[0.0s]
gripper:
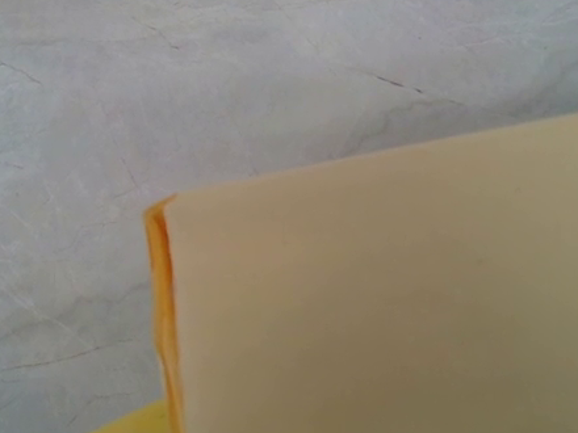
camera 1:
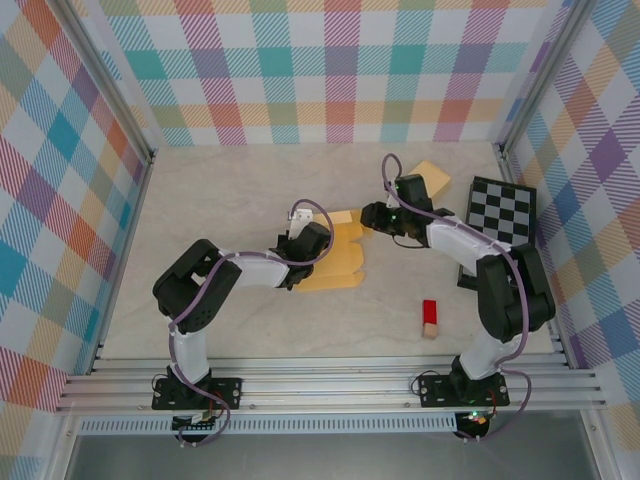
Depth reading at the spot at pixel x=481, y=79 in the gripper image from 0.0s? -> 19.0 centimeters
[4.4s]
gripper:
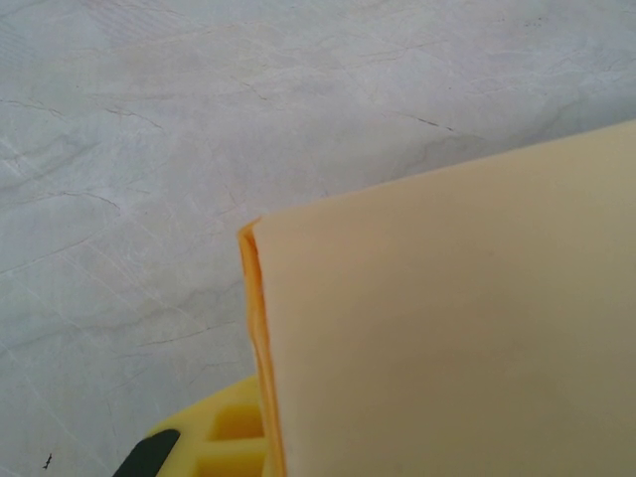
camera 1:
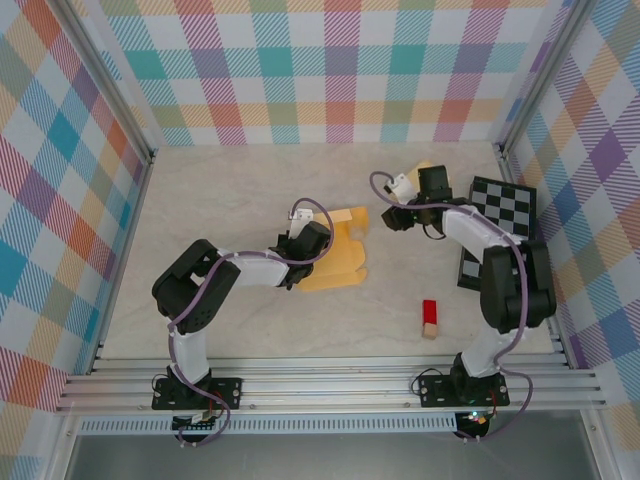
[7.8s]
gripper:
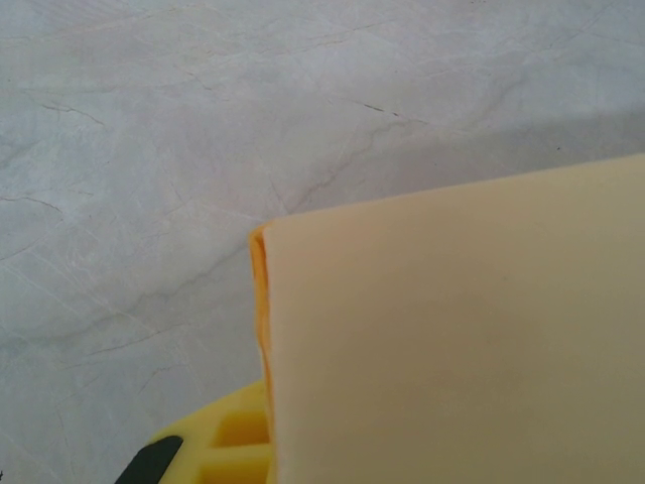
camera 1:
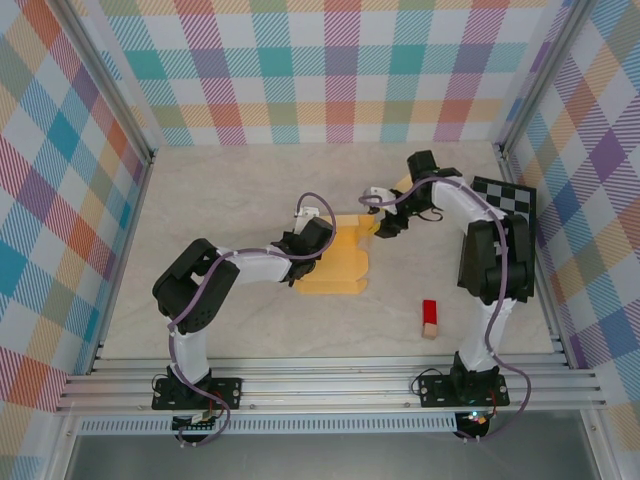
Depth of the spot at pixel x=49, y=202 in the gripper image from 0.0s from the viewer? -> 18.1 centimeters
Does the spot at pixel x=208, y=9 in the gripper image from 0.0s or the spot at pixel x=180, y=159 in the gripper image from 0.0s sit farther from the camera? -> The spot at pixel x=208, y=9 in the gripper image from 0.0s
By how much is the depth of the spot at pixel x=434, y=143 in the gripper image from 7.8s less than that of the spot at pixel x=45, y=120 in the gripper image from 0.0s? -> 3.2 centimeters
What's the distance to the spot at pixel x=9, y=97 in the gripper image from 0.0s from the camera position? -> 21.3 centimeters
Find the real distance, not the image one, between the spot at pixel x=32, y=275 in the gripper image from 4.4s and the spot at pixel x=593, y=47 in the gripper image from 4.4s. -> 29.6 centimeters
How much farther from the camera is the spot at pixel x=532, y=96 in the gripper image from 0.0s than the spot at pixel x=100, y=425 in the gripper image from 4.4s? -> 3.8 centimeters
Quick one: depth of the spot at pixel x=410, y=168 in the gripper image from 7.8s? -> 16.8 centimeters
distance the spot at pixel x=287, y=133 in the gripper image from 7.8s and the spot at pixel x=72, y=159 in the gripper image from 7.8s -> 11.8 centimeters
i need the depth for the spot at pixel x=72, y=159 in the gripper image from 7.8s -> 20.8 centimeters
